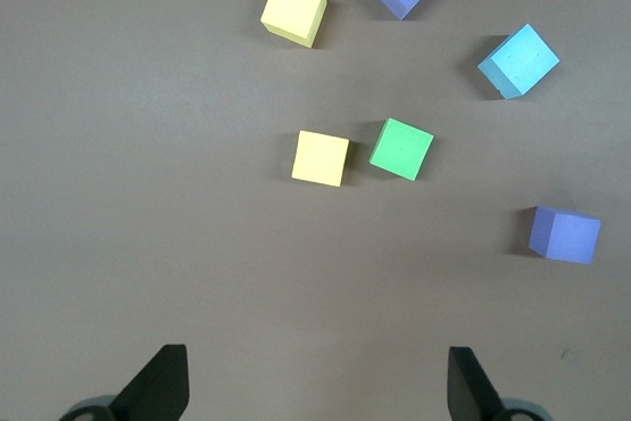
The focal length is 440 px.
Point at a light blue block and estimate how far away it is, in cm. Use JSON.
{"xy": [522, 58], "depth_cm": 53.5}
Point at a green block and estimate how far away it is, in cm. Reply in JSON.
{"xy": [401, 148], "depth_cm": 55.3}
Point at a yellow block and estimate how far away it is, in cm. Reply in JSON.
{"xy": [295, 7], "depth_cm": 53.0}
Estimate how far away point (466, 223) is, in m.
0.626
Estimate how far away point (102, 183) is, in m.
0.625
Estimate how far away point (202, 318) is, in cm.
65.2
